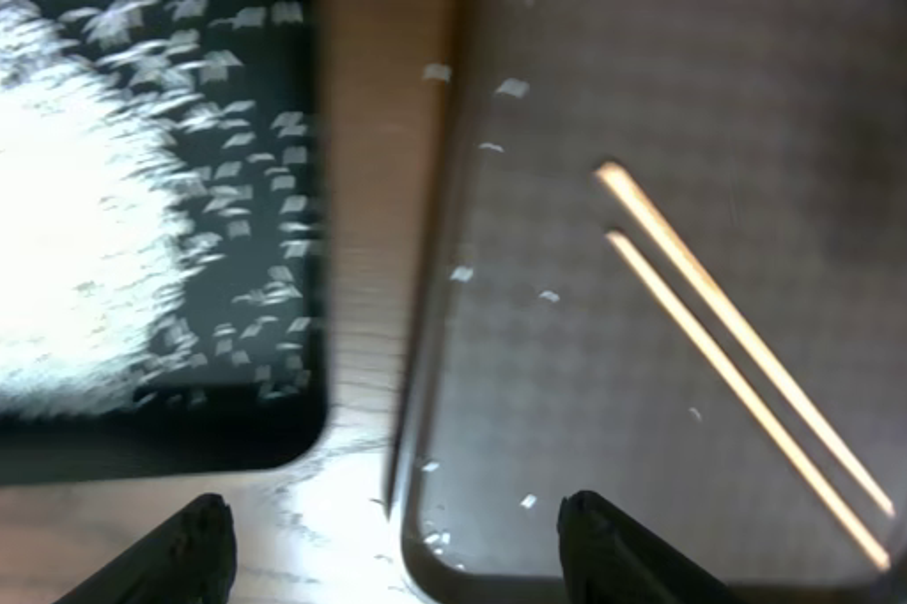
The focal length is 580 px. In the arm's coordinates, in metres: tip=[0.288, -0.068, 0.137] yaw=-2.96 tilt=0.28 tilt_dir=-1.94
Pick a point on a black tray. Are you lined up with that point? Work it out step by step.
Black tray: at (240, 431)
Going straight down, the gripper lands at: (337, 322)
Offset right in the image ~ -0.040 m
Offset up in the image ~ -0.042 m
Image right, in the arm's axes = (cos(yaw), sin(yaw)) = (cos(-2.96), sin(-2.96)) = (-0.984, -0.181)
Image up, in the arm's axes = (-sin(yaw), cos(yaw)) = (0.181, -0.984)
Move = offset right * image right + offset up * image up = -0.040 * (-0.984, -0.181) + (-0.042) * (0.181, -0.984) = (0.032, 0.049) m
New position = tip + move = (0.288, -0.068) + (0.032, 0.049) = (0.320, -0.019) m
Distance to move = sqrt(0.032**2 + 0.049**2) = 0.059 m
Lined up (within 0.02 m)? 0.059 >= 0.02, so no
